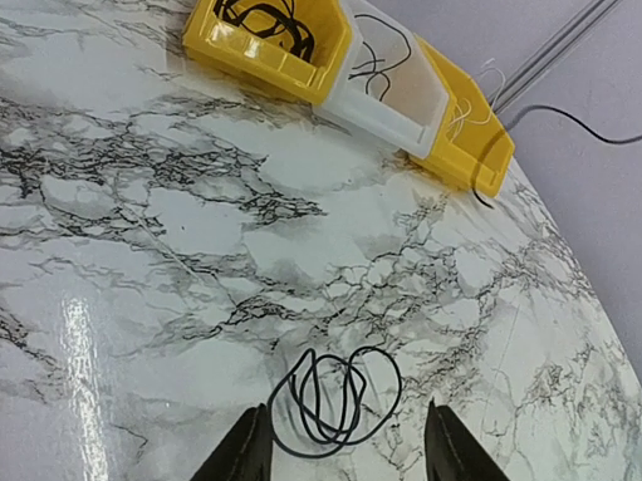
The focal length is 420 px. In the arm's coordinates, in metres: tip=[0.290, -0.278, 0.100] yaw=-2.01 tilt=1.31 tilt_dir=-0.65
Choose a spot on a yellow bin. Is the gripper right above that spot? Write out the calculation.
Yellow bin: pixel (256, 60)
Where the gripper would land: (208, 469)
Error right in the image ≈ -0.037 m (measured in the arm's xy plane; from this camera angle, the point appears right of the landing spot)
Error up in the image ≈ 0.259 m
Image right, in the arm's axes = (cos(yaw), sin(yaw)) = (cos(-2.01), sin(-2.01)) = (-0.425, -0.905)
Image up, in the arm's axes = (-sin(yaw), cos(yaw)) = (0.905, -0.425)
Move = error right · image right + error up · image up = -0.037 · (-0.425, -0.905) + 0.259 · (0.905, -0.425) = (0.250, -0.077) m
Target = tip + move = (0.290, -0.278) + (0.250, -0.077) = (0.540, -0.355) m
Distance to move = √(0.250² + (-0.077)²) = 0.262 m
Lined up (within 0.02 m)? 0.262 ≥ 0.02, so no
